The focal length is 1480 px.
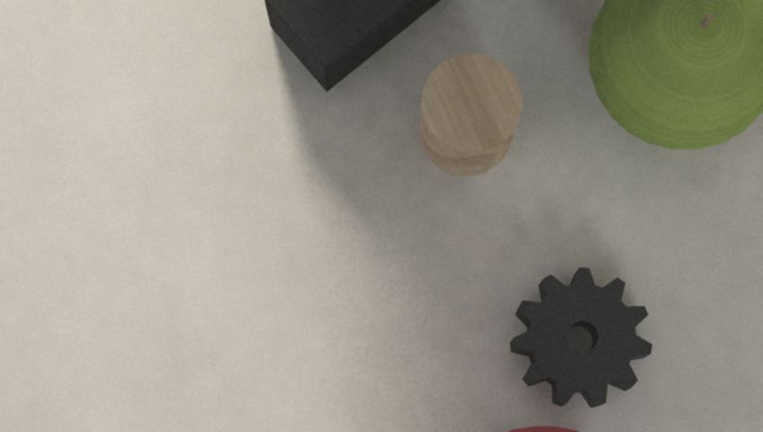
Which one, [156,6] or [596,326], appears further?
[156,6]

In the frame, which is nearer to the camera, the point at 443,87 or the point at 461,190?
the point at 443,87

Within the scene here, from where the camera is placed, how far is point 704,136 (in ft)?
1.891

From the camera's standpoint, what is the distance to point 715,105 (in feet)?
1.850

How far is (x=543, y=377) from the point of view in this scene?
0.586 m

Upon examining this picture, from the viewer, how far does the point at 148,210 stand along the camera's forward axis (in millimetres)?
617

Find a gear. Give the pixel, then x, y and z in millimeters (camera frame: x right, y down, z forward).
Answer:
(602, 327), at (88, 44, 590)

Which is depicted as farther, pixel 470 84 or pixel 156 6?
pixel 156 6

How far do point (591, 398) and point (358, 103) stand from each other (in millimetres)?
157

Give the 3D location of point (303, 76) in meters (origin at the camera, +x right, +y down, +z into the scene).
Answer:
(-0.033, -0.059, 0.629)

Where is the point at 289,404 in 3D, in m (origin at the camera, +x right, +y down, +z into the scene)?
(-0.037, 0.077, 0.601)

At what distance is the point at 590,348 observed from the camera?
603 mm

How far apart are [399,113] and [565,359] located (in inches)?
4.95

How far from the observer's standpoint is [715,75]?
559 mm

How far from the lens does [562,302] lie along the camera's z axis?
0.592 meters

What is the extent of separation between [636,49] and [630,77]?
11 millimetres

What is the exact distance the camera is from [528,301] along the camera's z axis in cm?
59.3

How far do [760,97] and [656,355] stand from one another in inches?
4.47
